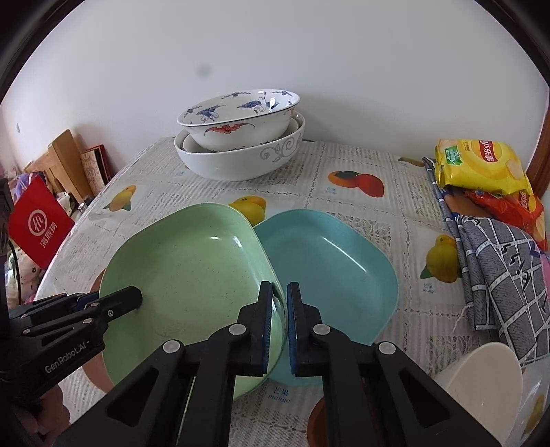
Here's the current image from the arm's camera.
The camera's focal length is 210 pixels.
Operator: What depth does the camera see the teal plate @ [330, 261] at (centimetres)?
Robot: about 19.3 centimetres
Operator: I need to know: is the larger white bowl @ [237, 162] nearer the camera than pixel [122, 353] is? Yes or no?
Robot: no
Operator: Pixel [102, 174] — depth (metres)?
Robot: about 0.524 metres
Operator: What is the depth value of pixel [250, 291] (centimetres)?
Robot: about 14.3 centimetres
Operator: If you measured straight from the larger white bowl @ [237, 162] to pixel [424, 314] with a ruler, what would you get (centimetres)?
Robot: about 25.6 centimetres
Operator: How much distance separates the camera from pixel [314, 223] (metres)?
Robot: about 0.209 metres
